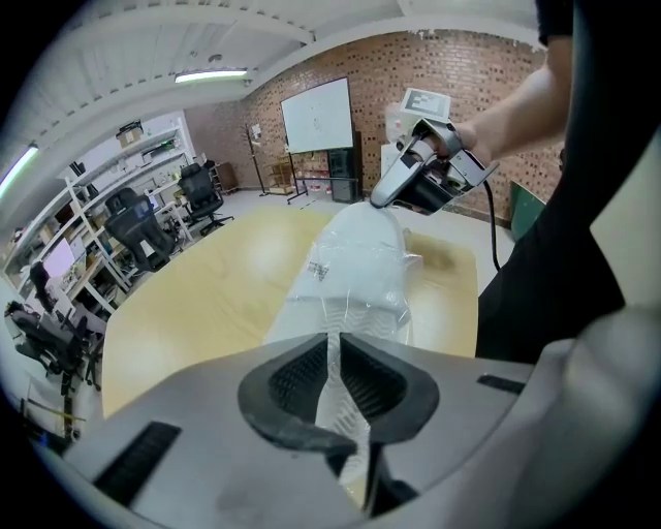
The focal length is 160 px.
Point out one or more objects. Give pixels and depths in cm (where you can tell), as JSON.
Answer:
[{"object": "plastic bag", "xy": [351, 306]}, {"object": "brick wall", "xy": [470, 78]}, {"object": "whiteboard", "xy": [318, 114], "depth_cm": 163.7}]

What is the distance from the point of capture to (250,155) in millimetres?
3339

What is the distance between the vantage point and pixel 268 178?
345.0 centimetres

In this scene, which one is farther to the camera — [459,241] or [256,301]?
[459,241]

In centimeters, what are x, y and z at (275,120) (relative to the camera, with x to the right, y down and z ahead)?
(-115.9, -278.9, 242.5)

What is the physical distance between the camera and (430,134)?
0.144 meters

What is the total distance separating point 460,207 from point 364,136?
5.654ft

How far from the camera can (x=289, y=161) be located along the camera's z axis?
2.635 meters

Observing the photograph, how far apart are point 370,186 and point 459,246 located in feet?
8.213

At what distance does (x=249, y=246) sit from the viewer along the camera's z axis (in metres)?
0.306

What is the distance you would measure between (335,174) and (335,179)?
0.083 meters

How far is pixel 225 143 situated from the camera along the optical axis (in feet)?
11.475

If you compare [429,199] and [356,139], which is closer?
[429,199]

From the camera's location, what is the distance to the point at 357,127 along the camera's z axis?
189.9cm

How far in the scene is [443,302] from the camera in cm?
15.8

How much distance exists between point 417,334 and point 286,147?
2952 millimetres

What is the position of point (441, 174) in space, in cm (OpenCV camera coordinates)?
(15.4, -12.0, 17.9)

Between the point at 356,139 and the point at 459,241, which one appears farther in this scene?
the point at 356,139
